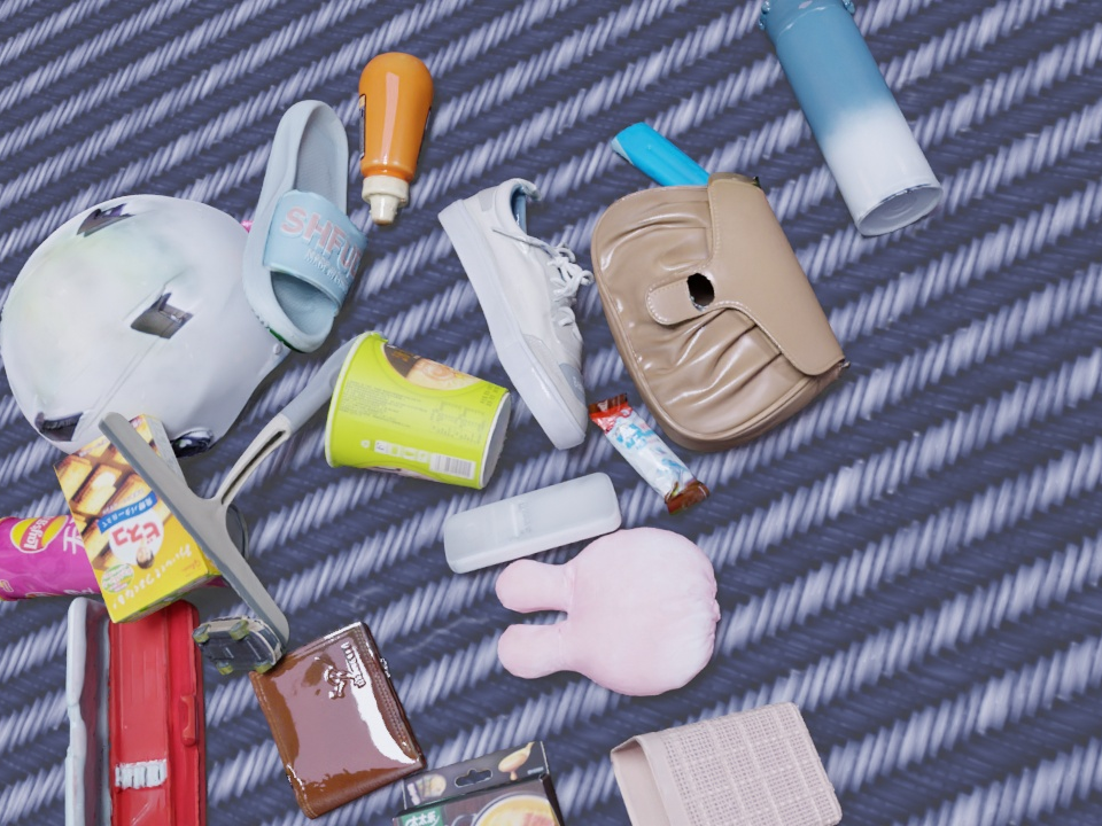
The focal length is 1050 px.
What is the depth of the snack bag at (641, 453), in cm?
79.6
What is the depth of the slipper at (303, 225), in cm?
89.3
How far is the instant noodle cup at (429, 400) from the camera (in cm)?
82.1
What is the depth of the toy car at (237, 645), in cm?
82.0
